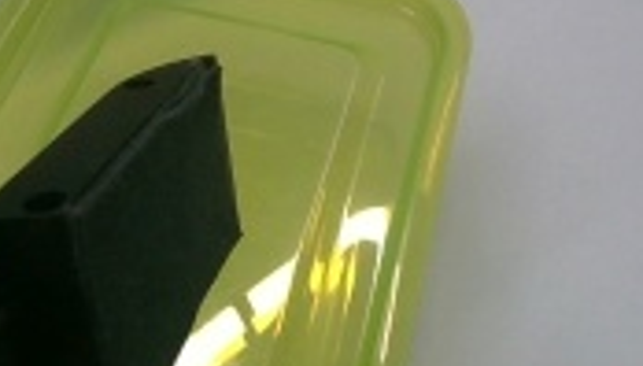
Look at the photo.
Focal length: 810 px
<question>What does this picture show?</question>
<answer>It shows a shiny, translucent yellow-green plastic item with a rounded corner on a pale grey surface, partly covered by a black angular part at the left.</answer>
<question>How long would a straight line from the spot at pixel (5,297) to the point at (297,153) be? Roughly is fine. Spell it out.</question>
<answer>one hundred four millimetres</answer>
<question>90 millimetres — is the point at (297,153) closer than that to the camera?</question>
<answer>no</answer>
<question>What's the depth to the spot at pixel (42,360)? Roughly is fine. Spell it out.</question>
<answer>eighty-three millimetres</answer>
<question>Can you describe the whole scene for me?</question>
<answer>A glossy, see-through yellow-green plastic piece with raised edges and a rounded corner fills much of the view, with bright white and yellow reflections near the bottom. A dark, blocky part with small round holes, probably the gripper's, comes in from the left. The plain surface to the right is pale grey.</answer>
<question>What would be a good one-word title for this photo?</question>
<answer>Plastic</answer>
